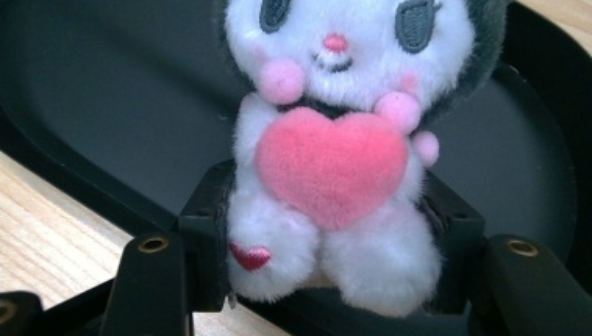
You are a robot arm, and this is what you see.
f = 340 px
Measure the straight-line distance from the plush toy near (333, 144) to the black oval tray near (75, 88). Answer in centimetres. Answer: About 15.0cm
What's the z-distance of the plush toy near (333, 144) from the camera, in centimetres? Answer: About 6.1cm
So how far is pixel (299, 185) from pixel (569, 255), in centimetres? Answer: About 15.0cm
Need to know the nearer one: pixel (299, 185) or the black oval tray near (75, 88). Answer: Pixel (299, 185)
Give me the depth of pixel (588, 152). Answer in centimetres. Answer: About 14.6cm
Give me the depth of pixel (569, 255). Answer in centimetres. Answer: About 14.8cm
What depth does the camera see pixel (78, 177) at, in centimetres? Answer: About 15.0cm
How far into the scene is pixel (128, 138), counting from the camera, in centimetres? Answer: About 15.4cm
